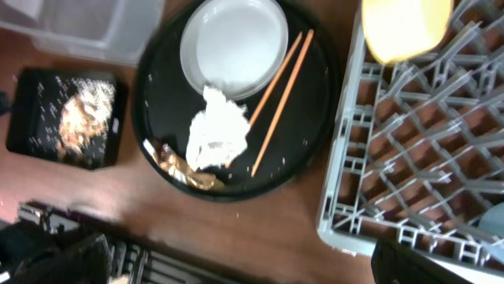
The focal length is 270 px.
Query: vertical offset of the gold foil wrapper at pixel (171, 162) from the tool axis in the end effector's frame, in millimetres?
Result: 140mm down
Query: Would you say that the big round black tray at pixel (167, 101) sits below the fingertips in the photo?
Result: no
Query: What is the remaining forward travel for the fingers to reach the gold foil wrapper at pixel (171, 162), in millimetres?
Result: 339mm
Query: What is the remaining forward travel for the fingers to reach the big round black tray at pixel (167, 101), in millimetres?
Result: 421mm
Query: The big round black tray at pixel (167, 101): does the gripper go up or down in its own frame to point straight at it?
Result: down
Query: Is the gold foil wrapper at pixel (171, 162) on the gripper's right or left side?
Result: left
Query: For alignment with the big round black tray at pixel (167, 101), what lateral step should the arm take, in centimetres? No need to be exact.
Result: 13cm to the left
